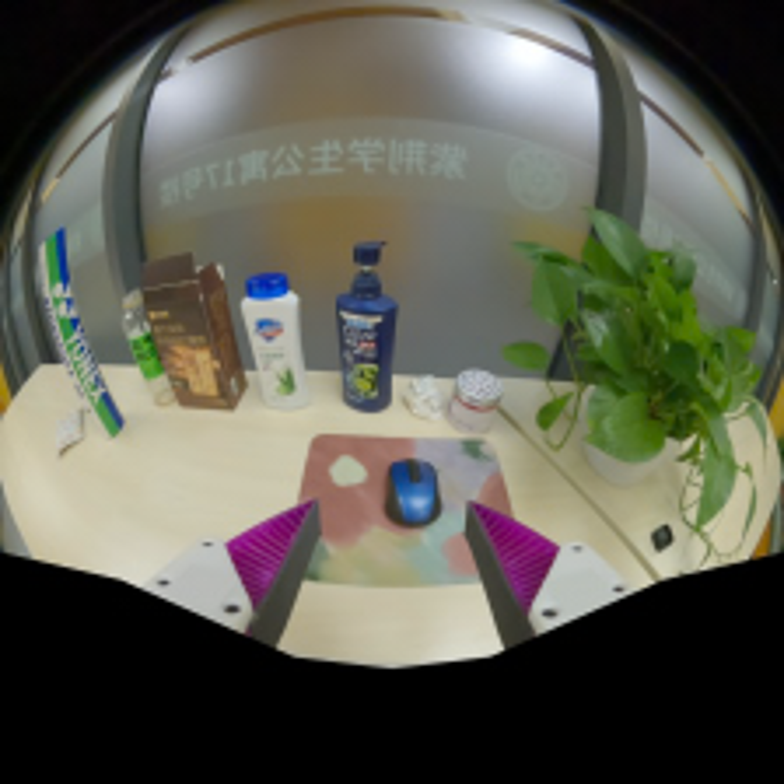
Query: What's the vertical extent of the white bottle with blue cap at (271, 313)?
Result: The white bottle with blue cap at (271, 313) rises 20.1 cm from the tabletop.
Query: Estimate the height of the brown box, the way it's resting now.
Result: In this pose, the height of the brown box is 24.3 cm.
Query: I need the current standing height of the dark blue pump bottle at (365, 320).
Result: The dark blue pump bottle at (365, 320) stands 23.5 cm high.
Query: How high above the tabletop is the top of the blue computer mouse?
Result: Measured up from the tabletop, the highest point of the blue computer mouse is at 4.4 cm.
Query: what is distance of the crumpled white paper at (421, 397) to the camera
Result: The range from the camera to the crumpled white paper at (421, 397) is 45.2 cm.
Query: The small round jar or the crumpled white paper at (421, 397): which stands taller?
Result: The one that's taller is the small round jar.
